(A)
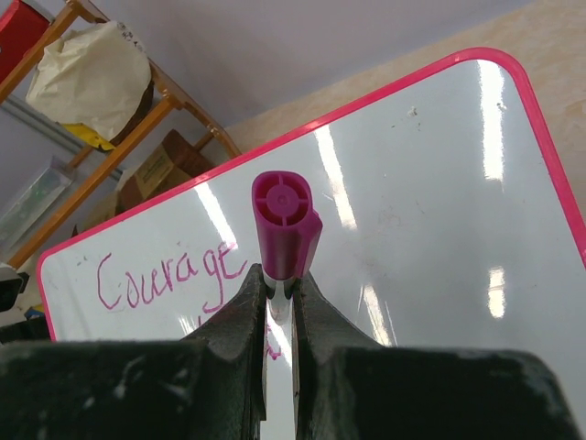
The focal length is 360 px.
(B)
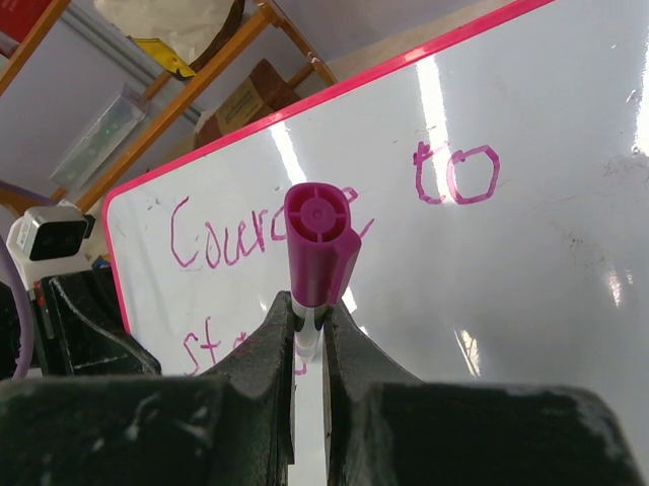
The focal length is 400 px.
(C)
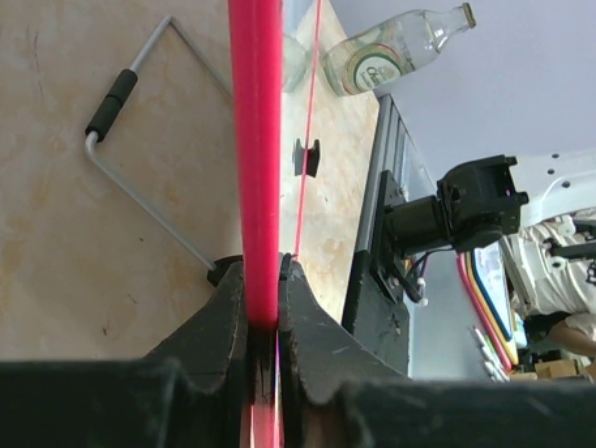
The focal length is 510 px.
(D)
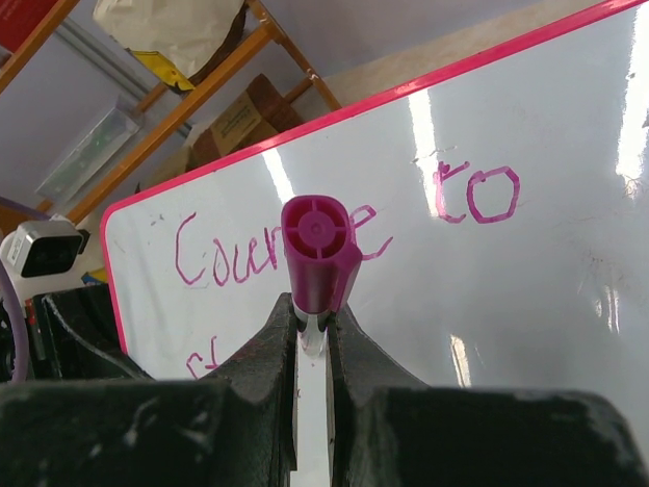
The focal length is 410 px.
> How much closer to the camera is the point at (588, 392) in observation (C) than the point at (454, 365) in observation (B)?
14.3 cm.
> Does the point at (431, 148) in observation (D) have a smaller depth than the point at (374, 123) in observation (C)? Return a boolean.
True
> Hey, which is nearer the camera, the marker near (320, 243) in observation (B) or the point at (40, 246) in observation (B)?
The marker near (320, 243) in observation (B).
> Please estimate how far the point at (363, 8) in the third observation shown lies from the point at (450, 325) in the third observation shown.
49.5 cm.
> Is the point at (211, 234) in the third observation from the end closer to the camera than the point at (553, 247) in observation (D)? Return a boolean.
False
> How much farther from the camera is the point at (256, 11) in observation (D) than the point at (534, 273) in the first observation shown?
25.4 cm.
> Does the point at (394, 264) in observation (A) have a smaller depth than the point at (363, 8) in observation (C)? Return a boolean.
True
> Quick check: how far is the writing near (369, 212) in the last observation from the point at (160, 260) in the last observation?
16.3 cm.
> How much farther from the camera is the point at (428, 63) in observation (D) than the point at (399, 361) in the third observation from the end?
30.0 cm.
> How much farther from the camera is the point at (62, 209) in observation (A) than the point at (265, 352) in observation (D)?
40.6 cm.
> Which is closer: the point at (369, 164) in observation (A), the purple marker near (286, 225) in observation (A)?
The purple marker near (286, 225) in observation (A).
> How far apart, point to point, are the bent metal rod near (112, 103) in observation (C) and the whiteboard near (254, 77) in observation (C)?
23.6 cm.
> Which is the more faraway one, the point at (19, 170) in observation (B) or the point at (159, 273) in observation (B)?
The point at (19, 170) in observation (B).
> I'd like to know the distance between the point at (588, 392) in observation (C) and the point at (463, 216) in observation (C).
53.8 cm.
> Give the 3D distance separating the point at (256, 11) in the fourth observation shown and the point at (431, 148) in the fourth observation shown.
33.5 cm.
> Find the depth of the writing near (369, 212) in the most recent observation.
19.8 cm.
